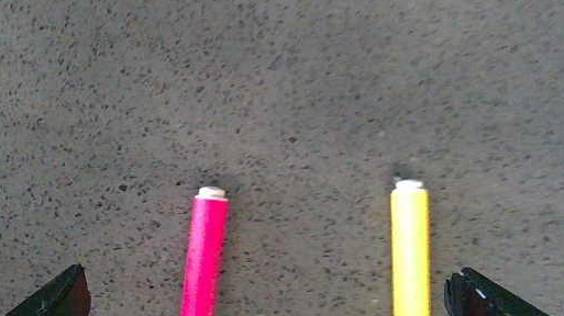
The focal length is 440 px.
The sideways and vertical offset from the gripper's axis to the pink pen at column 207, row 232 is 16 mm to the left and 49 mm down.
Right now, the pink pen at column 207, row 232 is 99 mm from the gripper tips.
